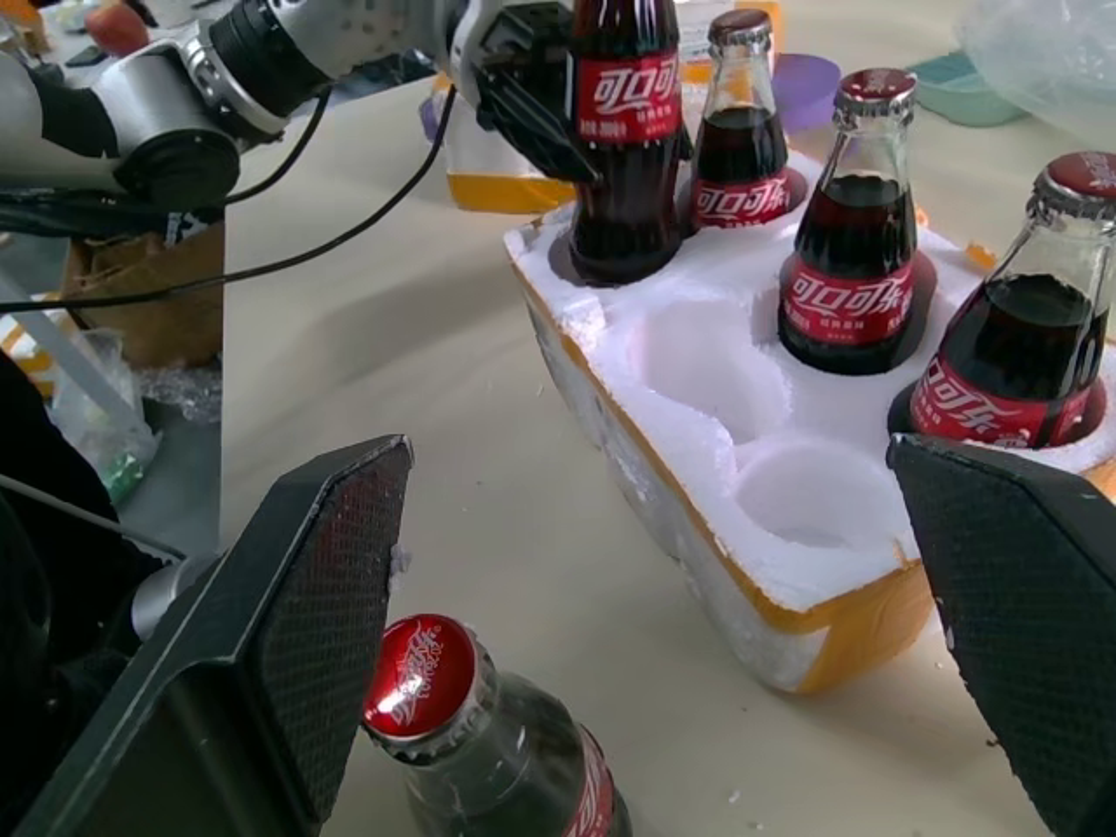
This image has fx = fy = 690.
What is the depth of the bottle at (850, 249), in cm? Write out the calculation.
Physical span ≈ 10.9 cm
Edge pixels: (838, 373), (869, 70)
Apparent span = √((869 − 838)² + (373 − 70)²) = 305 px
Distance = focal length × physical span ÷ apparent span = 690 × 10.9 ÷ 305 = 24.7 cm
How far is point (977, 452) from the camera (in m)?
0.09
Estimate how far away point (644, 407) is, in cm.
26.2
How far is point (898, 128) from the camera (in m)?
0.23
